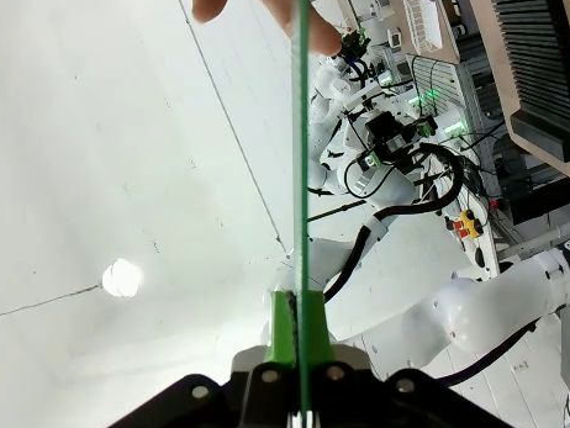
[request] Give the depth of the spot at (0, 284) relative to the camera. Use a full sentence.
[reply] The estimated depth of the spot at (0, 284) from the camera is 4.24 meters.
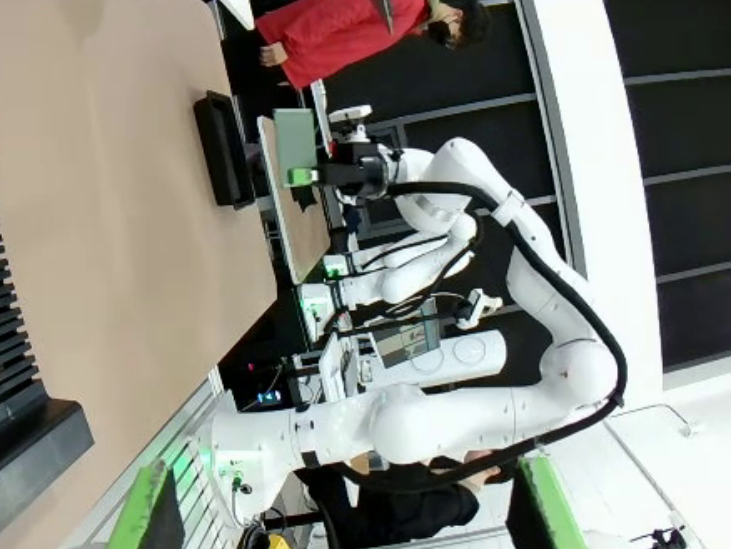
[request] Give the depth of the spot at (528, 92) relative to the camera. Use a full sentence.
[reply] The estimated depth of the spot at (528, 92) from the camera is 4.80 meters.
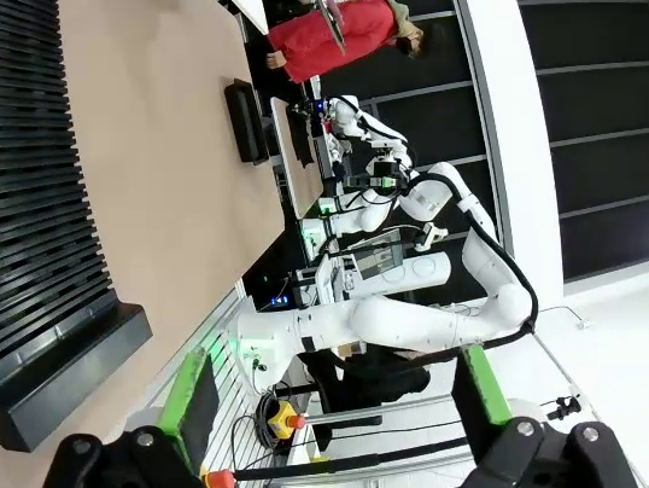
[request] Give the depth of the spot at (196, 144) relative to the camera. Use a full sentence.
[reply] The estimated depth of the spot at (196, 144) from the camera is 0.66 meters.
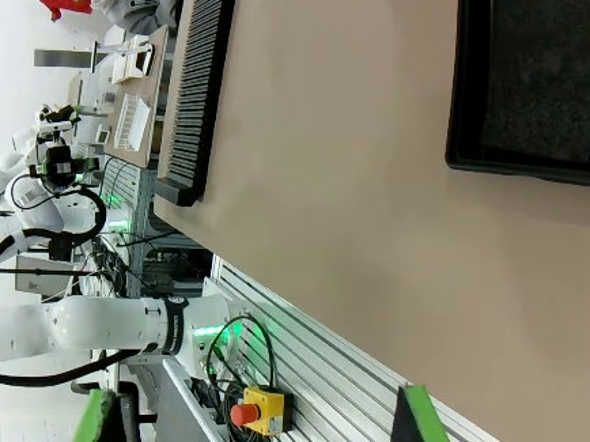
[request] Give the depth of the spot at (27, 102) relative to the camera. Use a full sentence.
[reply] The estimated depth of the spot at (27, 102) from the camera is 4.34 meters.
